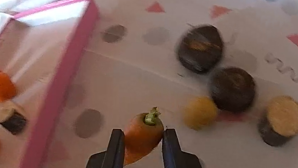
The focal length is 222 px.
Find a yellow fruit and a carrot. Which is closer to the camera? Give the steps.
Yellow fruit: at (200, 113), depth ≈ 16.9 cm
Carrot: at (143, 135), depth ≈ 12.0 cm
Comparison: 12.0 < 16.9
Answer: carrot
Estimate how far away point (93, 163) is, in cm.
8.7
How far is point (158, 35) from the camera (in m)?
0.255
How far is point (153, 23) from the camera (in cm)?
26.9
